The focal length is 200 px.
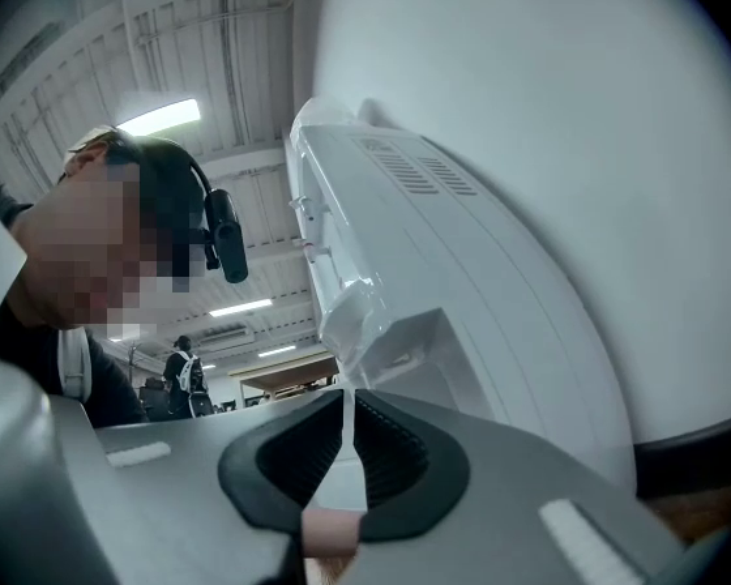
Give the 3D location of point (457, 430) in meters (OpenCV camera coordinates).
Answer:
(0.035, 0.052, 0.062)

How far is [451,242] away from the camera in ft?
0.588

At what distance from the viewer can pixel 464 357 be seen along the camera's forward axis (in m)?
0.125

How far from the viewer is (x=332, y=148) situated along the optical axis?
0.255 metres

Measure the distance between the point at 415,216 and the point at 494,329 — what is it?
5.03 inches

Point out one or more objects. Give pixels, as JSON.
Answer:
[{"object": "ceiling light", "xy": [158, 116]}, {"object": "person", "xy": [161, 180]}, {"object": "white water dispenser", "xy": [460, 291]}]

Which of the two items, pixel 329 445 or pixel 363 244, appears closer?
pixel 329 445

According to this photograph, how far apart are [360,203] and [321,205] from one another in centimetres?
16.0

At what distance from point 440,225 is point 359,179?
0.107m

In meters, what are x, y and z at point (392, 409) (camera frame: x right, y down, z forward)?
(0.012, 0.052, 0.079)

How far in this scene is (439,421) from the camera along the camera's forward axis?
0.069m

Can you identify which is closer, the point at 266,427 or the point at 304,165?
the point at 266,427

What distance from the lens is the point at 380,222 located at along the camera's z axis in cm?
17.6

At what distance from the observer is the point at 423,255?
16.3 centimetres

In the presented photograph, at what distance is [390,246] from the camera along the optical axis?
163 mm

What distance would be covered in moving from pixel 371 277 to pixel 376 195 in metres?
0.107

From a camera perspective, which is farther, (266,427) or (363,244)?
(363,244)

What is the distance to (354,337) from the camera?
0.206 metres
